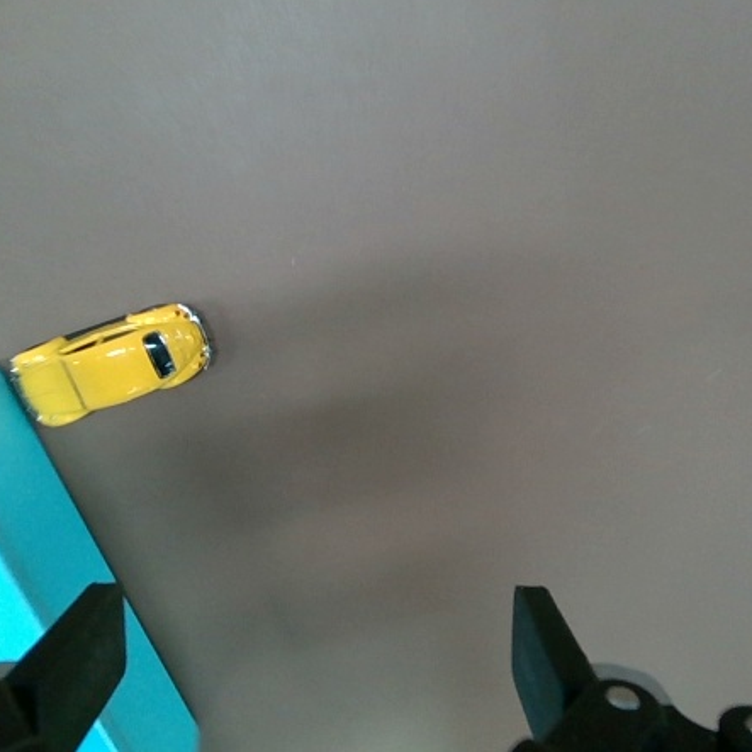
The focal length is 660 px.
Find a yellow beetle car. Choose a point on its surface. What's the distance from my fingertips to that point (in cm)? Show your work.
Where the fingertips would meet: at (322, 600), depth ≈ 16.4 cm
Yellow beetle car: at (145, 352), depth ≈ 36.2 cm
Ahead = object depth − fingertip depth = 36.2 − 16.4 = 19.8 cm
Right of the fingertips ≈ -11.0 cm
Down from the fingertips ≈ -6.2 cm
Straight-line distance = √(ahead² + right² + down²) = √(19.8² + (-11.0)² + (-6.2)²) = 23.5 cm
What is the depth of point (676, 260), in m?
0.406
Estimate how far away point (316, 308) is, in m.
0.393
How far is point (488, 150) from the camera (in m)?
0.377
